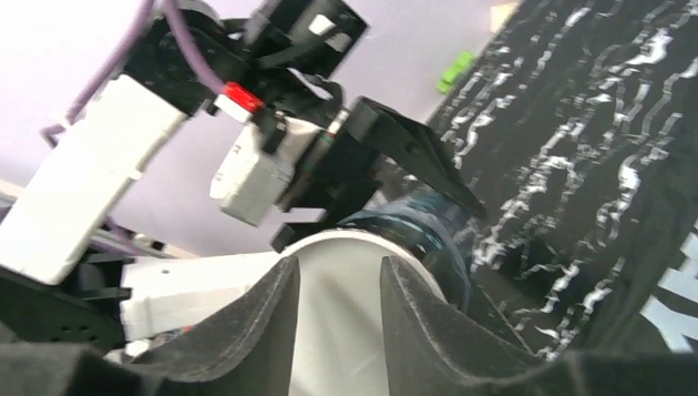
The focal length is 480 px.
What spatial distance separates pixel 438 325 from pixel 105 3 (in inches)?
25.35

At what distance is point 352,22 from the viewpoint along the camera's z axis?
34.6 cm

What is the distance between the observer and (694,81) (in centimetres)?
42.6

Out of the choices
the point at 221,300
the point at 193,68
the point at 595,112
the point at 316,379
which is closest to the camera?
the point at 316,379

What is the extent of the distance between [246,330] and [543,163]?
493 mm

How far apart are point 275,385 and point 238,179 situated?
16.0cm

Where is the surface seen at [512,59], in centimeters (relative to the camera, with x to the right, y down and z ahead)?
(21.4, -18.1, 63.0)

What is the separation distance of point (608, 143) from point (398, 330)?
43.2 cm

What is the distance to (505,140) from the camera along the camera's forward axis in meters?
0.58

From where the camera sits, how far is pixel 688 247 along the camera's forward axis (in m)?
0.37

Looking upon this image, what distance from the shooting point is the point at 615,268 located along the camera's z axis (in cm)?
40.9

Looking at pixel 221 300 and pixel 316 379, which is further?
pixel 221 300

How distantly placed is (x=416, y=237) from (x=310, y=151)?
11.2 cm

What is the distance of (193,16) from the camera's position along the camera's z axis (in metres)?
0.31

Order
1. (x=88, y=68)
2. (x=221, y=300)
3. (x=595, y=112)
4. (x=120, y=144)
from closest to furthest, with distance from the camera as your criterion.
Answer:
1. (x=120, y=144)
2. (x=221, y=300)
3. (x=595, y=112)
4. (x=88, y=68)

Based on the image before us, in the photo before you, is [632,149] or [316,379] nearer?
[316,379]

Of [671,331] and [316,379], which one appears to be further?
[671,331]

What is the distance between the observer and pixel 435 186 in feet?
1.05

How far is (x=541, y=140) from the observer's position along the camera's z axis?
535mm

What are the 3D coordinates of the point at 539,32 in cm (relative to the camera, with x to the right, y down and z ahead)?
(24.2, -21.0, 61.2)

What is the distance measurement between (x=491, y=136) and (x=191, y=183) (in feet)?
1.46

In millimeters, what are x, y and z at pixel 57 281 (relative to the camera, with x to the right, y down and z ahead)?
(-229, 65, 369)

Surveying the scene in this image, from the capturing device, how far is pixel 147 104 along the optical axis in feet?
1.07
